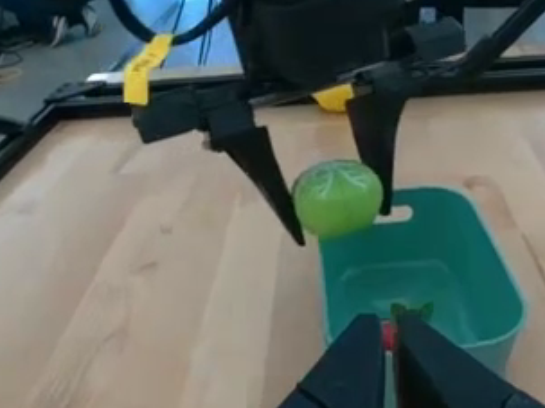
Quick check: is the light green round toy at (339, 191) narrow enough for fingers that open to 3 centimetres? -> no
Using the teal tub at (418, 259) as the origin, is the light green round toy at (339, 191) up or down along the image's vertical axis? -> up
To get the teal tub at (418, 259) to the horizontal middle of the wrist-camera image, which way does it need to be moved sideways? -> left
